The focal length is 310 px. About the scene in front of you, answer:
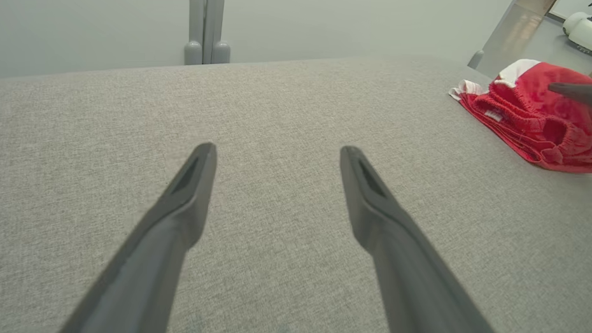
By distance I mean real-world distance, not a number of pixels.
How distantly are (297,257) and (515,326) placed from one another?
0.15m

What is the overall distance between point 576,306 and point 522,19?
13.363 ft

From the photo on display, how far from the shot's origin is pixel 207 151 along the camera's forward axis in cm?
9.2

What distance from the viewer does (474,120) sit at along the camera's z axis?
406 millimetres

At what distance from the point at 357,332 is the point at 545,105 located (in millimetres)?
364

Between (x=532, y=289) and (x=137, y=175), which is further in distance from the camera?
(x=532, y=289)

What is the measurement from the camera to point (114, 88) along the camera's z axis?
29.0 centimetres

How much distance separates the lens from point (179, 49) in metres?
0.66

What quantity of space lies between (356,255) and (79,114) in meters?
0.25

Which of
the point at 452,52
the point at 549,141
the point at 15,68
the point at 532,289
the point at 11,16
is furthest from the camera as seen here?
the point at 452,52

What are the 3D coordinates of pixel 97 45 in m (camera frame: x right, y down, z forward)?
(-0.402, -0.244, 0.570)

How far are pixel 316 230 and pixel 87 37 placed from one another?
61.3 centimetres

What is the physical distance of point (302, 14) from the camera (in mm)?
738

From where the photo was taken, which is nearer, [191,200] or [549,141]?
[191,200]

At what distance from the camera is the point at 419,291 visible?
0.07 meters

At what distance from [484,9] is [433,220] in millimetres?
1043

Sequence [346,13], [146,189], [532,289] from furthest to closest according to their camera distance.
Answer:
[346,13] > [532,289] > [146,189]

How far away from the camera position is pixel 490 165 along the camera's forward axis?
13.44 inches

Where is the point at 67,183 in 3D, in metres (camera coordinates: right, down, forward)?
(-0.154, 0.012, 0.196)

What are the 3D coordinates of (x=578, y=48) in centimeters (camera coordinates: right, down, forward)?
(235.8, -98.4, 259.6)

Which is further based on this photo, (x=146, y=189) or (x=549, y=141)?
(x=549, y=141)

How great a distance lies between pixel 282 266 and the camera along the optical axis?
19.9 centimetres

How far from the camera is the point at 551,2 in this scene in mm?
3167
